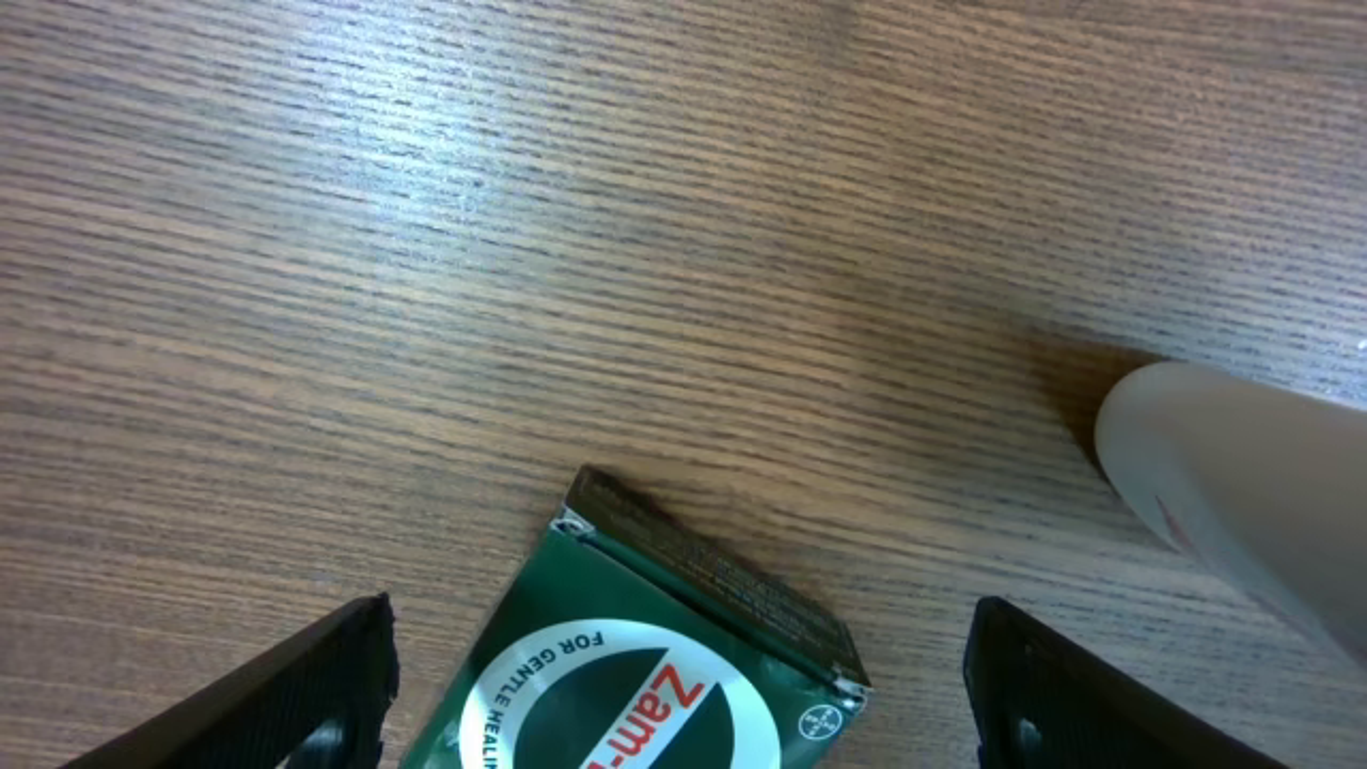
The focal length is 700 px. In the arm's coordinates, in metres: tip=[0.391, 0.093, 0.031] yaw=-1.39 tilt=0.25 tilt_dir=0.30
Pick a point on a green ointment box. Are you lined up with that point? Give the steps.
Green ointment box: at (652, 661)
Where the gripper would land: (688, 551)
Gap right in the picture: about -0.006 m
Gap up in the picture: about -0.015 m
Picture right, in the arm's axes = (cos(yaw), sin(yaw)) = (cos(-1.39), sin(-1.39)) = (0.180, -0.984)
Picture up, in the arm's axes = (-sin(yaw), cos(yaw)) = (0.984, 0.180)
Move = gap right * picture right + gap up * picture up = -0.006 * (0.180, -0.984) + (-0.015) * (0.984, 0.180) = (-0.016, 0.003) m
New position = tip + move = (0.391, 0.093) + (-0.016, 0.003) = (0.375, 0.096) m
Distance to move = sqrt((-0.016)^2 + 0.003^2) = 0.016 m
Lined up (within 0.02 m)? 0.016 < 0.02, so yes
